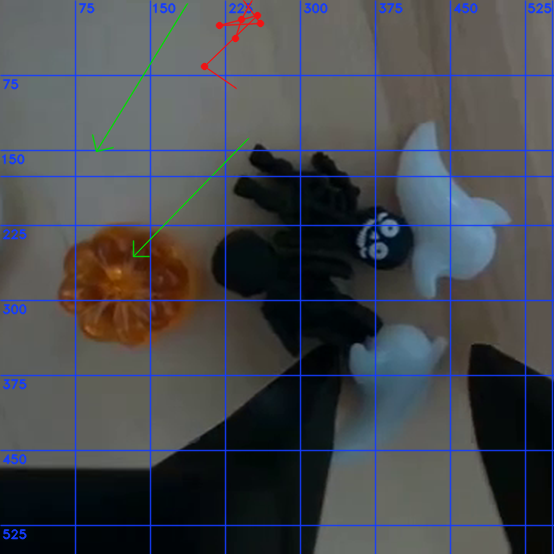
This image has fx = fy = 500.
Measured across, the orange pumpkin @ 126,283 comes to 2.2 centimetres.
